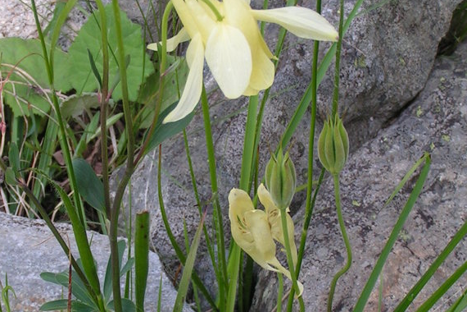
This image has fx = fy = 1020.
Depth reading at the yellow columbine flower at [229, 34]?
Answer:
36.9 cm
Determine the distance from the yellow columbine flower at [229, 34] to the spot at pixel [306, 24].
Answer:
2.8 cm
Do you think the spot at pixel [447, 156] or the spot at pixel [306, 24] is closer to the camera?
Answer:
the spot at pixel [306, 24]
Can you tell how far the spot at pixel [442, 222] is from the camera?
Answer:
57.6 cm
